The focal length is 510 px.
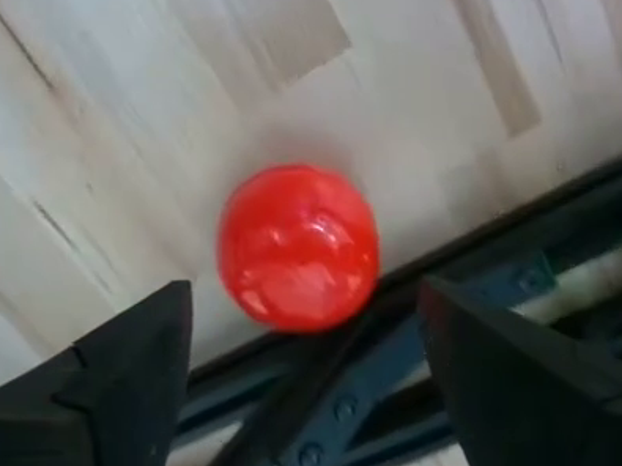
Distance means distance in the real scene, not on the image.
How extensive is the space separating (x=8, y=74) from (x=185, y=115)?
61mm

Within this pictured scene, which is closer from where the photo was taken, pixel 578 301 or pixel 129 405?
pixel 129 405

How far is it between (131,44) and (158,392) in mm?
121

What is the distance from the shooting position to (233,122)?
0.556 feet

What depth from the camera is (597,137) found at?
0.171 meters

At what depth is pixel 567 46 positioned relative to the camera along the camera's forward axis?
0.531 ft

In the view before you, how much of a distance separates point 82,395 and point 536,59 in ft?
0.528

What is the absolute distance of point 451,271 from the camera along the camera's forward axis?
0.175 m

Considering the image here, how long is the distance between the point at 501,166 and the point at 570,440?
123 mm

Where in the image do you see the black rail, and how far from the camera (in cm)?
(528, 235), 17.2 cm

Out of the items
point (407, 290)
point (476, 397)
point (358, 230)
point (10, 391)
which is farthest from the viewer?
point (407, 290)

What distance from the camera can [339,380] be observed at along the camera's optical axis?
0.538ft

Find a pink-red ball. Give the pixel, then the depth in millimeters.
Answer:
(299, 247), 148 millimeters

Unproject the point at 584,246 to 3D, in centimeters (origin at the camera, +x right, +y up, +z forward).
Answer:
(8.8, -0.4, 17.1)

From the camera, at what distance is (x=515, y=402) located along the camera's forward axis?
0.077 meters

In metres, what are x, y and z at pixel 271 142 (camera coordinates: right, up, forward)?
(-0.014, 0.031, 0.172)

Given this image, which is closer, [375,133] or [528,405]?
[528,405]

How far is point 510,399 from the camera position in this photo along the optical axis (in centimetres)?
7.8

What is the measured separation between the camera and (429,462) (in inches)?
9.06
